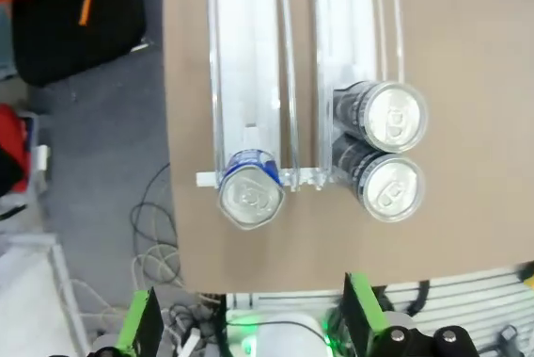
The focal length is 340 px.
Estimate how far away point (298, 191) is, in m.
0.418
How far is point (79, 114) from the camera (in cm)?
132.6
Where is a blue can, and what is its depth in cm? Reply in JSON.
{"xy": [251, 198], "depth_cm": 27.3}
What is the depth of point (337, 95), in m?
0.349
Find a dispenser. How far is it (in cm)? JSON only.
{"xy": [244, 65], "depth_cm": 37.5}
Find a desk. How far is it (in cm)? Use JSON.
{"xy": [463, 26], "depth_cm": 34.5}
